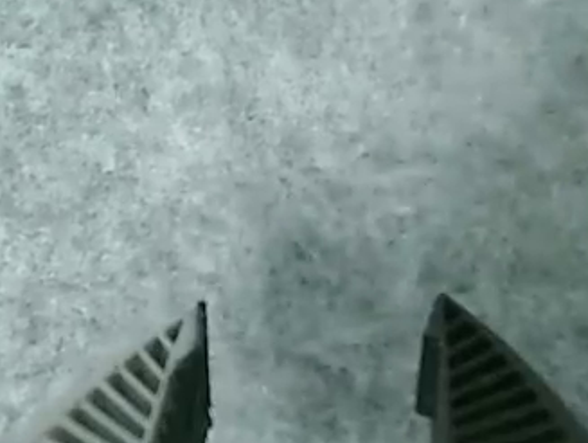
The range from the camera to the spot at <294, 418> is 128 mm.
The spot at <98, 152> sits 137 mm from the camera.
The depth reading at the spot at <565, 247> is 125 mm.
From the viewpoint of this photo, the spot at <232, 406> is 129 mm away.
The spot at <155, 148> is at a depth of 135 mm.
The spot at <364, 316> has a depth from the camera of 128 mm.
